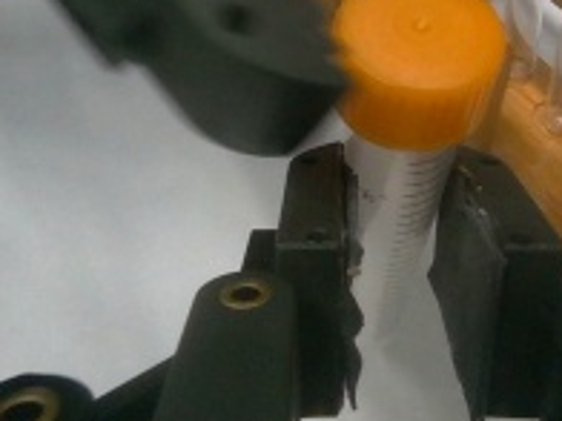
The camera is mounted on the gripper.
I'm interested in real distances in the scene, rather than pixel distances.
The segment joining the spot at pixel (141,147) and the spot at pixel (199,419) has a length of twenty-one centimetres.
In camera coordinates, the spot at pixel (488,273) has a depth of seven centimetres.
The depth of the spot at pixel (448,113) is six centimetres.
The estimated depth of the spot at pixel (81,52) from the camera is twenty-nine centimetres.
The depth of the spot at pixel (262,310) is seven centimetres.
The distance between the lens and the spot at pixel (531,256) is seven centimetres.
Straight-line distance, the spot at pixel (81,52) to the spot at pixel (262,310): twenty-five centimetres.
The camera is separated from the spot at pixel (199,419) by five centimetres.
